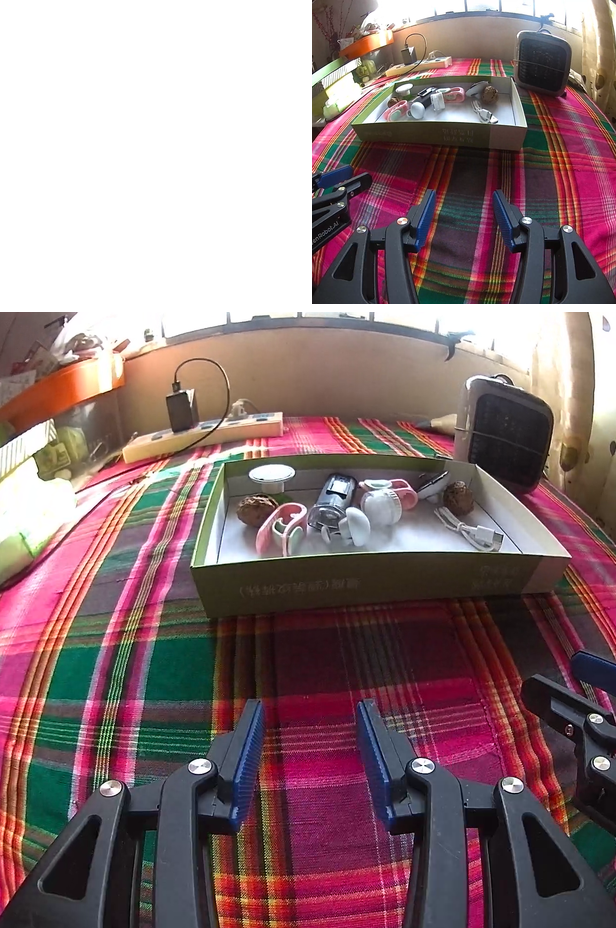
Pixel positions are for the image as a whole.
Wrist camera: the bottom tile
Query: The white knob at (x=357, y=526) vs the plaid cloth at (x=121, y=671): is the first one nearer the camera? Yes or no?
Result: No
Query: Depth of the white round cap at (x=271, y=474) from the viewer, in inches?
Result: 8.2 inches
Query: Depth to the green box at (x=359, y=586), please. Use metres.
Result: 0.152 metres
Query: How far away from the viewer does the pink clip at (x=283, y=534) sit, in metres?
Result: 0.186 metres
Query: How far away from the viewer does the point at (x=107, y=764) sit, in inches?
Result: 4.3 inches
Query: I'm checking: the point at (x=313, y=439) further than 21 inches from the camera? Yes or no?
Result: No
